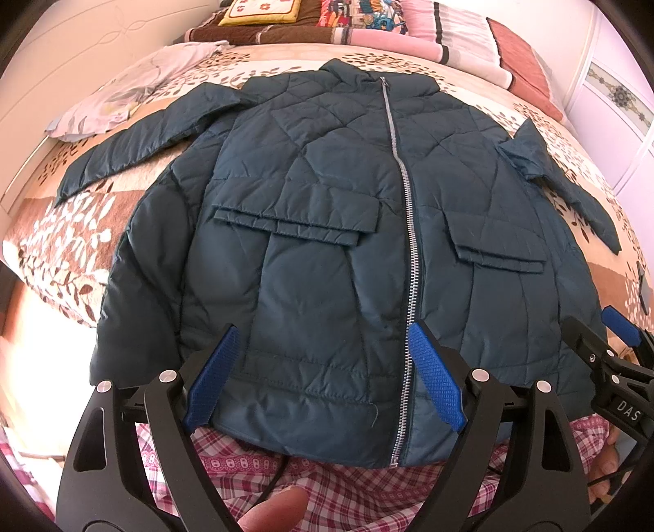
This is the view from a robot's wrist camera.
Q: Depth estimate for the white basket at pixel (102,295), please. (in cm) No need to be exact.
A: This image doesn't seem to have a white basket in it.
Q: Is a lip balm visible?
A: Nope
